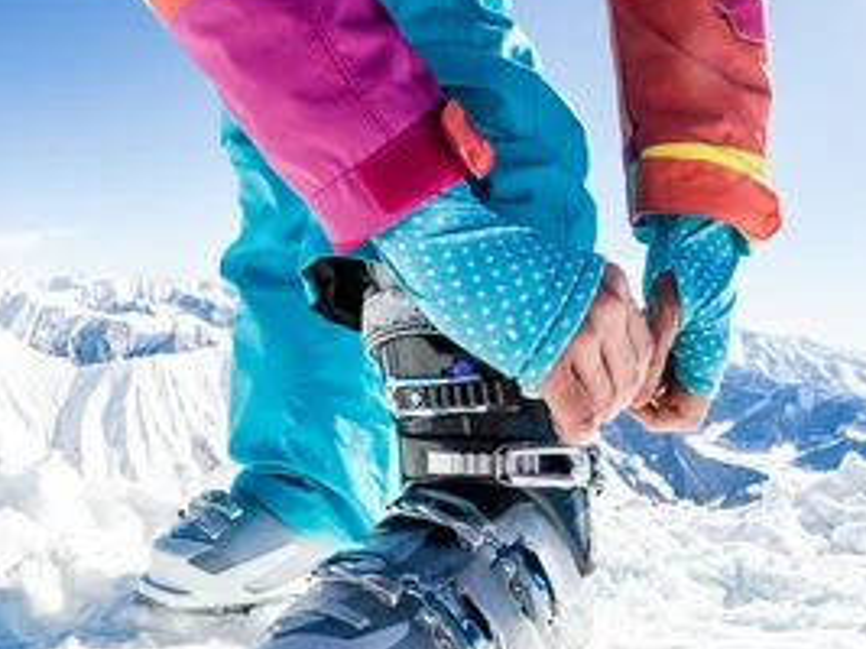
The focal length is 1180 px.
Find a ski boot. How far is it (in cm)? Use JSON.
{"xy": [433, 579], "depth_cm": 69.7}
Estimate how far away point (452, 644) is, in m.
0.677
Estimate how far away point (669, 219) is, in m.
0.856
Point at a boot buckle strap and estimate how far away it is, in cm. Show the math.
Pixel: (520, 465)
Edges: (426, 462), (598, 468)
Span in pixels = sqrt((598 - 426)**2 + (468 - 462)**2) = 172 px
True span ~ 10.8 cm
Depth = focal length * true span / span in pixels = 1180 * 10.8 / 172 = 74.1 cm
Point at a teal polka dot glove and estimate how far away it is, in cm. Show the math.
Pixel: (491, 283)
Edges: (397, 225), (572, 332)
Span in pixels = sqrt((572 - 397)**2 + (332 - 225)**2) = 205 px
True span ~ 11.5 cm
Depth = focal length * true span / span in pixels = 1180 * 11.5 / 205 = 66.2 cm
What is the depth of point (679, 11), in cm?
90.6
